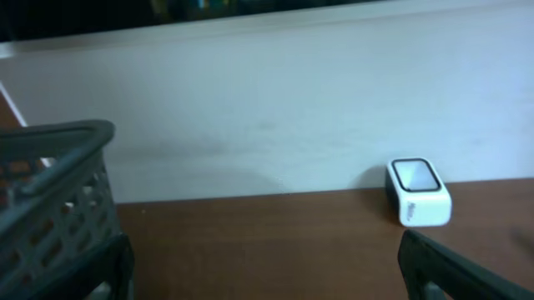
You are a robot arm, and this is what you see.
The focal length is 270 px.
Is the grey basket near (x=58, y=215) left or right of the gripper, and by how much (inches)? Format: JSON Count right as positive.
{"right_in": -6.9}
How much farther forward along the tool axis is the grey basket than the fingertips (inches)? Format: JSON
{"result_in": 4.2}
